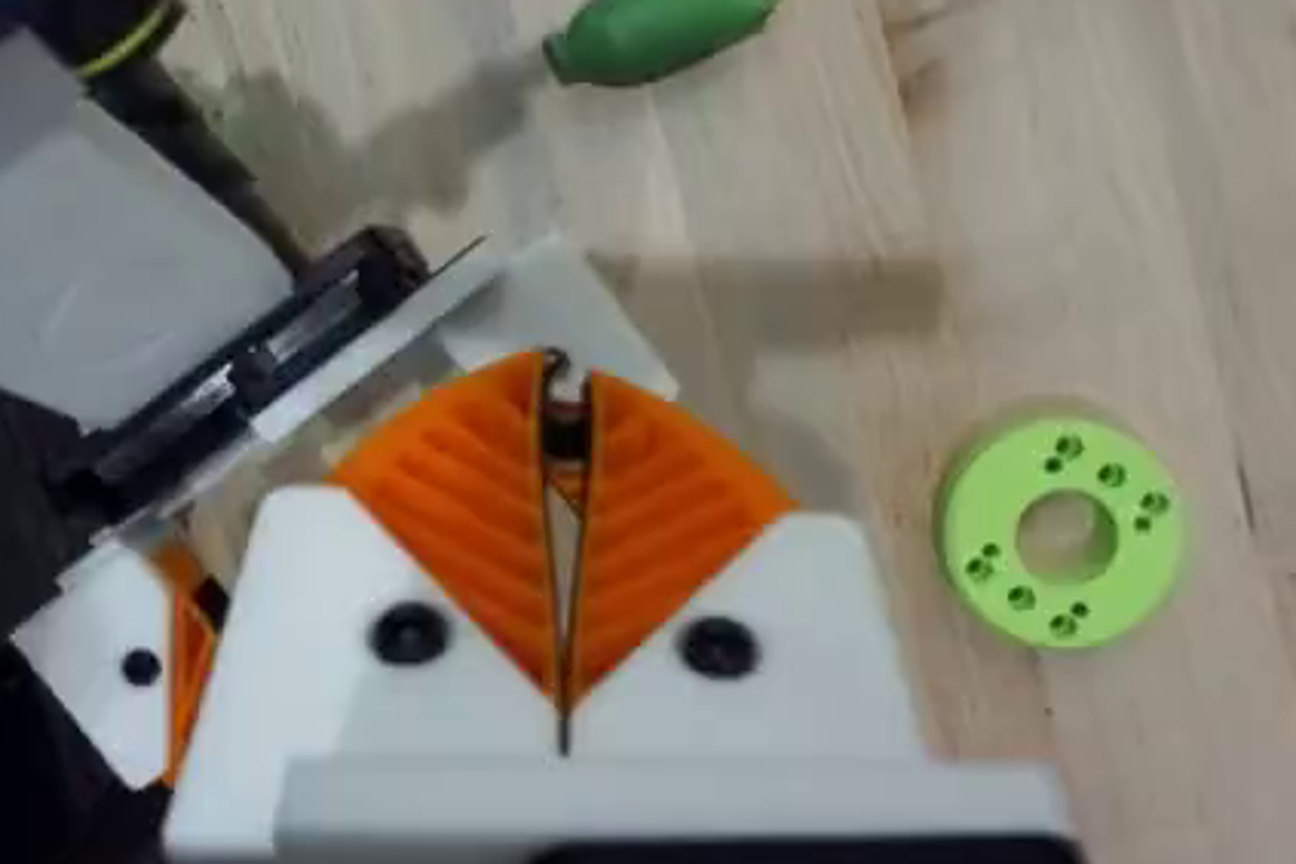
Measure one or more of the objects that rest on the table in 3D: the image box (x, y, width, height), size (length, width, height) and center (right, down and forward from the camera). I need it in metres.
lime green ring: [938, 417, 248, 233], [0.087, 0.087, 0.020], [0.154, 0.037, 0.455] m

